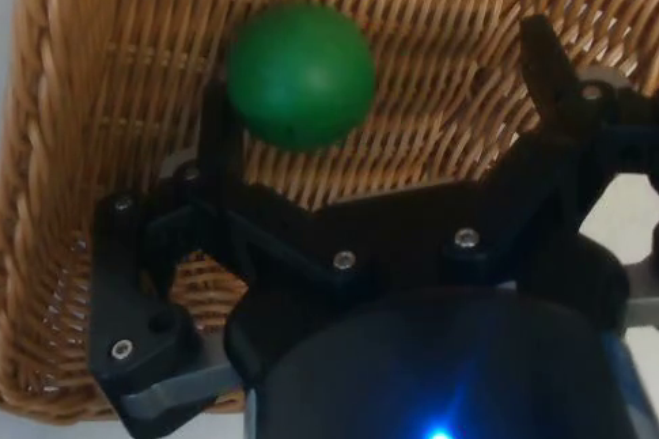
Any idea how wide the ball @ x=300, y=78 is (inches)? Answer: 1.7
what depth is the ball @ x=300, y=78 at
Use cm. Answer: 22.5
